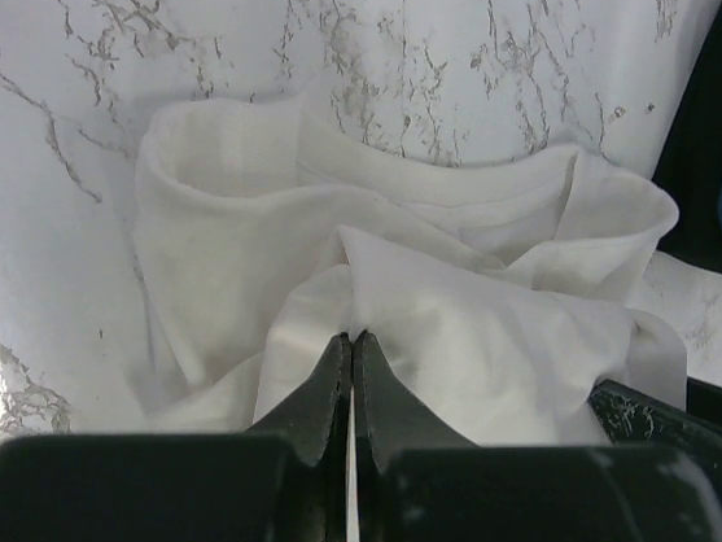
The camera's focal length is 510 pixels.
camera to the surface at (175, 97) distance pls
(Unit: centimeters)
15.6

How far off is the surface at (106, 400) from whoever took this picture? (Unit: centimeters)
17.3

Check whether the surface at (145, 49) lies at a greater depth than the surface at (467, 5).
No.

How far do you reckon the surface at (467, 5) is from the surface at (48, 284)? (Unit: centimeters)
17.7

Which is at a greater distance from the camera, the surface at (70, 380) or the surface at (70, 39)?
surface at (70, 380)

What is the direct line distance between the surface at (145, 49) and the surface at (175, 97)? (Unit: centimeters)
1.5

